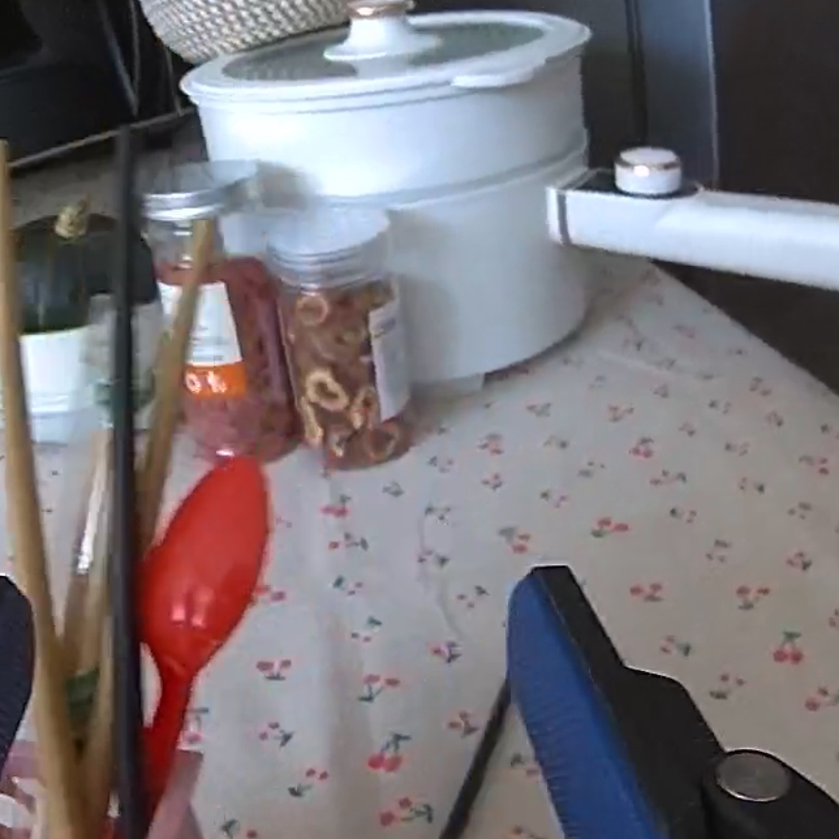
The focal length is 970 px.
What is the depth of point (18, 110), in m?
0.70
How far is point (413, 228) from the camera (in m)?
0.48
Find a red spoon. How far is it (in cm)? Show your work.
Location: (199, 575)
Opposite edges: (138, 603), (224, 643)
Apparent size = sqrt((224 - 138)^2 + (643 - 603)^2) = 95 px
Actual size ≈ 1.9 cm
Distance from the camera = focal length * actual size / apparent size = 970 * 1.9 / 95 = 19.4 cm
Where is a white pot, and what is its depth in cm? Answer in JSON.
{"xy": [446, 121], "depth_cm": 45.7}
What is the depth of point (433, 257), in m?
0.48
